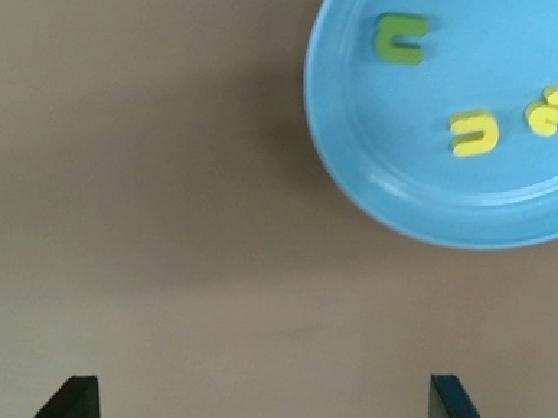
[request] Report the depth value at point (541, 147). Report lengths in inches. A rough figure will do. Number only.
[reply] 11
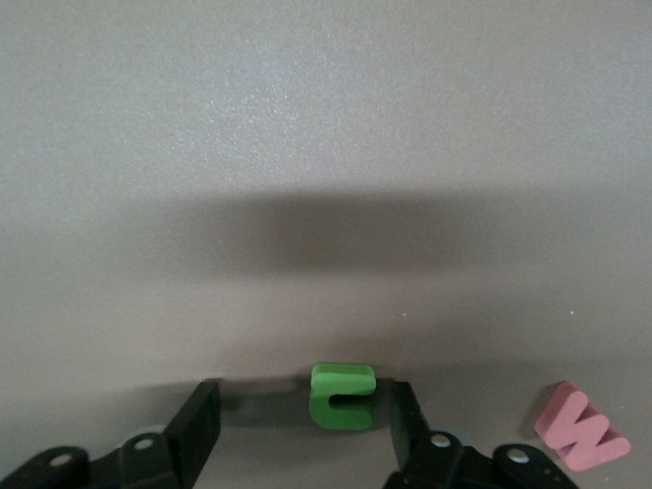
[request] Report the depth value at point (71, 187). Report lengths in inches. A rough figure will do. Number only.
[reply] 5
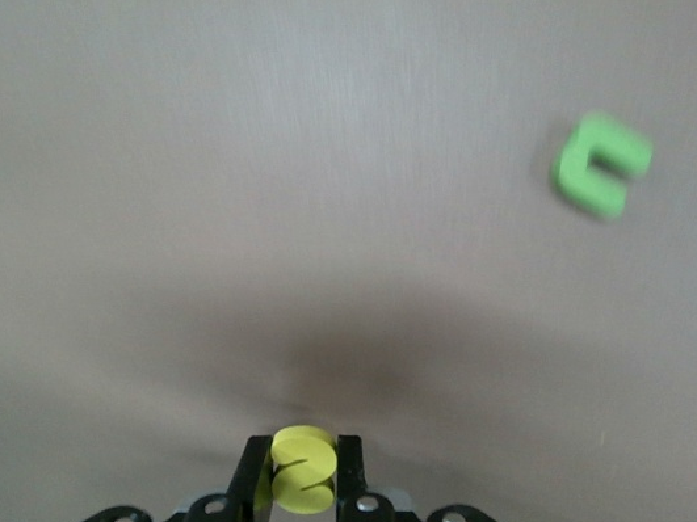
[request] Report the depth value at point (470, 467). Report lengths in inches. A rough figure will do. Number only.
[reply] 7
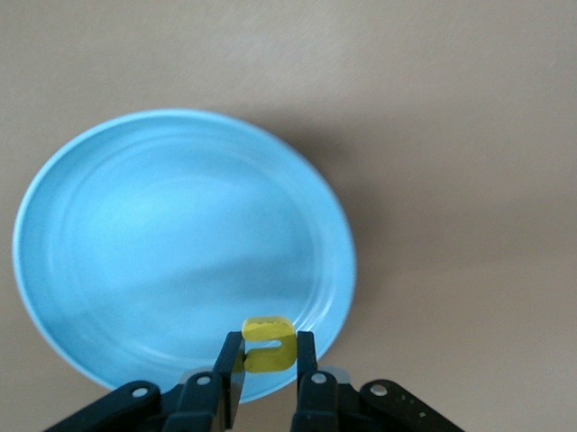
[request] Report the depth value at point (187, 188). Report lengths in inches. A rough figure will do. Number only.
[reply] 8
